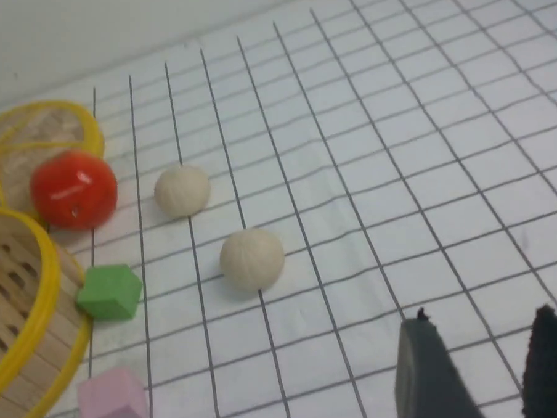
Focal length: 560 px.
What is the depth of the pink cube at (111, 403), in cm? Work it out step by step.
Physical size: about 4.5 cm
Endpoints: (80, 409), (145, 397)
Apparent size = sqrt((145 - 80)^2 + (409 - 397)^2) = 66 px
Depth = focal length * physical size / apparent size = 560 * 4.5 / 66 = 38.2 cm
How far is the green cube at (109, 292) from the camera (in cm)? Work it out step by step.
Physical size: about 5.0 cm
Endpoints: (78, 292), (140, 292)
Apparent size = 140 - 78 = 62 px
Depth = focal length * physical size / apparent size = 560 * 5.0 / 62 = 45.2 cm
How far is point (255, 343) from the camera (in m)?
0.417
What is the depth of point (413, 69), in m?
0.556
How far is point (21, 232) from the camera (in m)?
0.501
